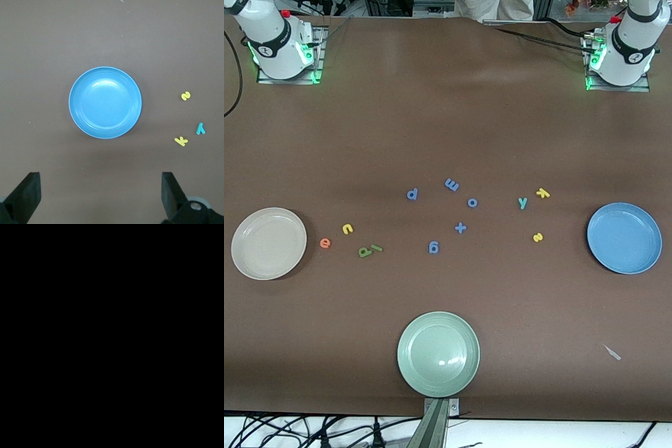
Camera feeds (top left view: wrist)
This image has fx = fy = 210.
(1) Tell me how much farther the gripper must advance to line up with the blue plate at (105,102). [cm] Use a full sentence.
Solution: The remaining forward travel before the fingers are even with the blue plate at (105,102) is 41.5 centimeters.
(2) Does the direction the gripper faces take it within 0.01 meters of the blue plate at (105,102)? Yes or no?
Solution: No
